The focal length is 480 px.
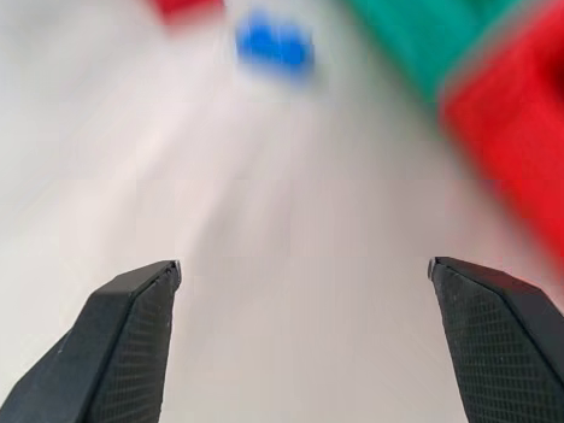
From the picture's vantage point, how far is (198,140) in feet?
0.68

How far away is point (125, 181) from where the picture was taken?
0.640ft

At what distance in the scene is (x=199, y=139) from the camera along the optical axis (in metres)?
0.21

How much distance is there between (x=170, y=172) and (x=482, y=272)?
0.462 feet

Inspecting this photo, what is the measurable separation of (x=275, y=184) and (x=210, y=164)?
2.9 centimetres

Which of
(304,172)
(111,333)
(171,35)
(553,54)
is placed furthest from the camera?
(171,35)

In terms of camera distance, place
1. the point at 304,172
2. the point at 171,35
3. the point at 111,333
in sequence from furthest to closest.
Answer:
the point at 171,35 > the point at 304,172 > the point at 111,333

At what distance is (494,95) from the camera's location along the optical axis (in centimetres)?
15.8

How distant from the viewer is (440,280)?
98 mm

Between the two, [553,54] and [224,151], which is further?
[224,151]

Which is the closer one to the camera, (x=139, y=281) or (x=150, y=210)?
(x=139, y=281)

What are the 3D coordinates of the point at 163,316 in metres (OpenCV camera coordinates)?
(-0.022, 0.020, 0.089)

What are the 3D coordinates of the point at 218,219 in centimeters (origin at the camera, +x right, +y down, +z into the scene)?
(-2.4, 0.3, 18.3)

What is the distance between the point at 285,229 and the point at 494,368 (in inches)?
4.46

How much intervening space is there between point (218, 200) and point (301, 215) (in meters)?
0.03

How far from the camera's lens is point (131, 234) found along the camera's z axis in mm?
180

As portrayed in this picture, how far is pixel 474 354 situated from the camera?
0.262 ft

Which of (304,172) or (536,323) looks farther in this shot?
(304,172)

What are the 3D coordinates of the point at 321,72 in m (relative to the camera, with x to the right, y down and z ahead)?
(0.018, -0.064, 0.225)

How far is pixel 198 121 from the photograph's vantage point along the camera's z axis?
0.21 m

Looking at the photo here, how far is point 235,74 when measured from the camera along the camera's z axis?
0.23 m

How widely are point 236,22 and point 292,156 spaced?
0.297 ft

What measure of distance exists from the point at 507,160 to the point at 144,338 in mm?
135
